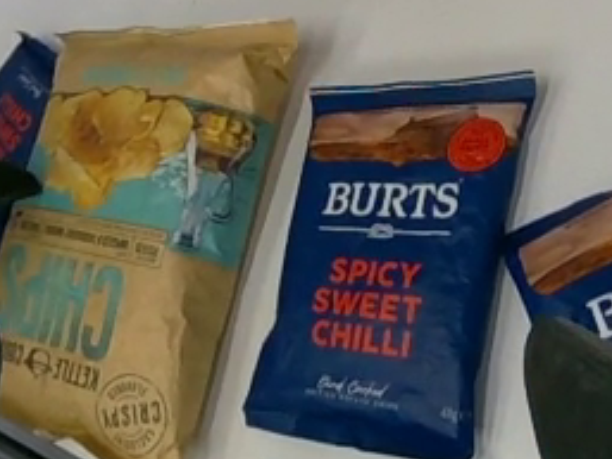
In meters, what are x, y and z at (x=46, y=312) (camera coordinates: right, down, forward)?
(-0.155, 0.050, 0.550)

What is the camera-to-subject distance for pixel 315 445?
1.595 feet

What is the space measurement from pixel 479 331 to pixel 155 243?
0.605 feet

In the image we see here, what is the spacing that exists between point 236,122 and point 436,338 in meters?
0.175

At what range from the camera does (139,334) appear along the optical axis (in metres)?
0.507

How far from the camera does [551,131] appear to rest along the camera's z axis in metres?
0.465

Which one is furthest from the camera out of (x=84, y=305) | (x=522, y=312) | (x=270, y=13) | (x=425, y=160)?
(x=270, y=13)

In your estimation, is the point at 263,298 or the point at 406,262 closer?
the point at 406,262

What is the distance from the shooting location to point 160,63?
1.827 feet

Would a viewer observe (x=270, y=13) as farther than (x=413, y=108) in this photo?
Yes

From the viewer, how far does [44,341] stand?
0.547 metres

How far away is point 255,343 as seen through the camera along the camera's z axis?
0.529 metres

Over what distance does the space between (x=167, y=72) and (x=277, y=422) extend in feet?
0.704

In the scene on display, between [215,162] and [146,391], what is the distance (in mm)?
131

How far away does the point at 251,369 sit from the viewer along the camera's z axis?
525 millimetres

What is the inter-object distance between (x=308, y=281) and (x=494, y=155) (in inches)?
4.56

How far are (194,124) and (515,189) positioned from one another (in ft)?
0.598

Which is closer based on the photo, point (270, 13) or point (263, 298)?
point (263, 298)

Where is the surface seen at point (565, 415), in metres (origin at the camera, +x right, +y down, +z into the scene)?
(0.036, 0.026, 0.131)

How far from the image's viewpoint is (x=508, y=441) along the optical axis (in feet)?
1.402

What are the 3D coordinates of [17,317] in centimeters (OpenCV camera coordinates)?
(-17.6, 5.4, 56.5)

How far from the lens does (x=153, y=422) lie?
1.636 ft

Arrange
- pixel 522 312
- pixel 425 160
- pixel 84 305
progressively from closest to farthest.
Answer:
pixel 522 312
pixel 425 160
pixel 84 305
